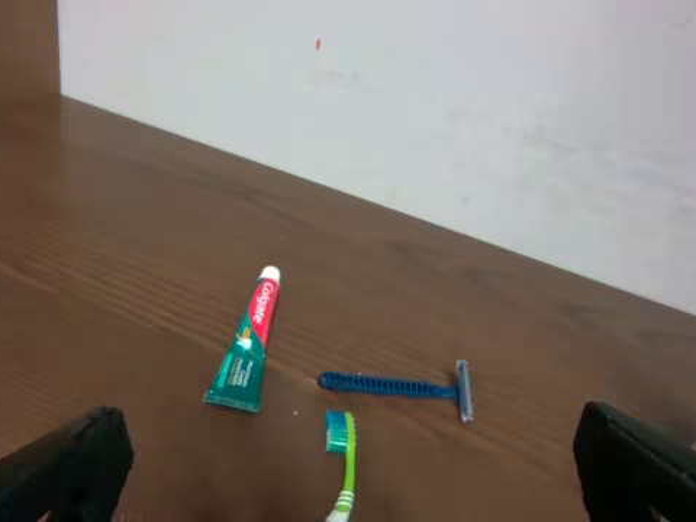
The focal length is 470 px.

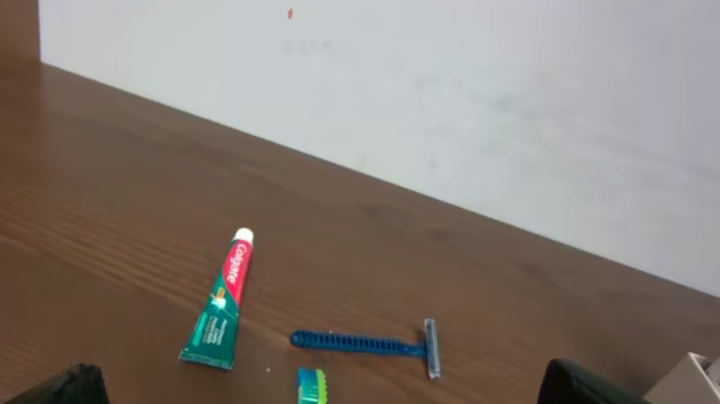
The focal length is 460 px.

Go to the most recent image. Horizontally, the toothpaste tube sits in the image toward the left.
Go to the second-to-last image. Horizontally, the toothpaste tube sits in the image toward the left.
